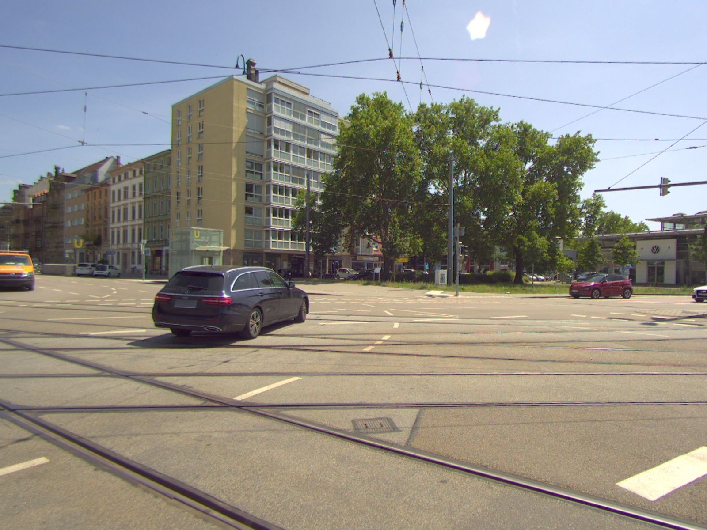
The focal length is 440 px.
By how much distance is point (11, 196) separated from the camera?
34153 millimetres

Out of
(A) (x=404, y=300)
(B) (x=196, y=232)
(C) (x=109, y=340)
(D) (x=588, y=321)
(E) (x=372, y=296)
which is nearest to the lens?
(C) (x=109, y=340)

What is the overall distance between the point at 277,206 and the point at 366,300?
40932 mm

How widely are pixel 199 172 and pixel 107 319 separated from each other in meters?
48.5

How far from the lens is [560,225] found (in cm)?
4763

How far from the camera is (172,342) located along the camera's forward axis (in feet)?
26.5

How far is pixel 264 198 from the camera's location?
179 ft

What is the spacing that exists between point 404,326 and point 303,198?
131 feet

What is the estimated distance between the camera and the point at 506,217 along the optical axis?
154ft

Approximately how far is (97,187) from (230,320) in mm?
86951

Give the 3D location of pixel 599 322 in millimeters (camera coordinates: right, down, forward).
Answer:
(6942, 1562, 11962)

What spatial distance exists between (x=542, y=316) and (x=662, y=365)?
6.61 meters

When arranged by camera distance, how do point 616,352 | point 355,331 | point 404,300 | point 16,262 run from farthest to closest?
1. point 16,262
2. point 404,300
3. point 355,331
4. point 616,352

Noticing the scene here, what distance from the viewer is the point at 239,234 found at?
52.5m

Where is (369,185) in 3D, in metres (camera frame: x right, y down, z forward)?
(1.80, -8.57, 48.75)

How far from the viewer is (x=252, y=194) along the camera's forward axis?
54.2 metres

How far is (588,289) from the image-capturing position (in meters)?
27.1

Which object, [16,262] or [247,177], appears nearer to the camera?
[16,262]

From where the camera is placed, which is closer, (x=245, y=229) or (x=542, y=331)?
(x=542, y=331)

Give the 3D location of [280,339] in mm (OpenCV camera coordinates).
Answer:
(-1401, 1389, 8501)

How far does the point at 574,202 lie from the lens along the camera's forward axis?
4848 cm

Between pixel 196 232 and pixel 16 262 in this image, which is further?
pixel 196 232

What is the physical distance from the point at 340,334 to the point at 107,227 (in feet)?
266
